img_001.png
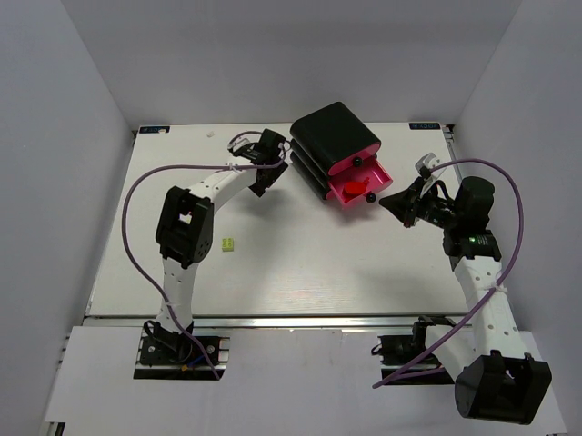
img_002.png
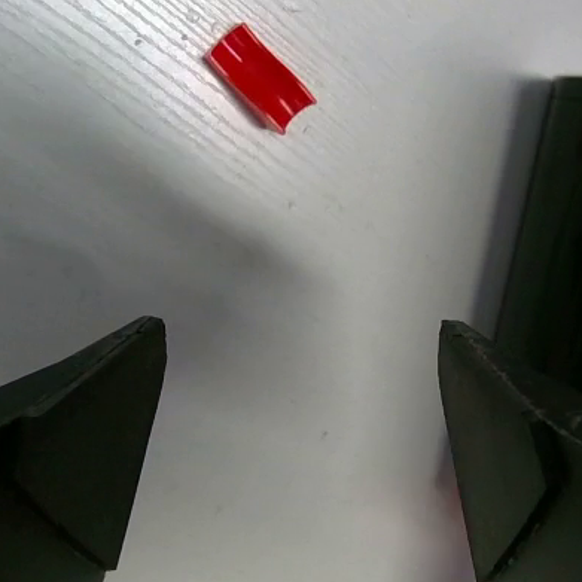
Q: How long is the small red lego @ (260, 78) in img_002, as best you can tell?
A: about 34 millimetres
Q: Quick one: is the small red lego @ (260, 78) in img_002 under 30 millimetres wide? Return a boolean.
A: true
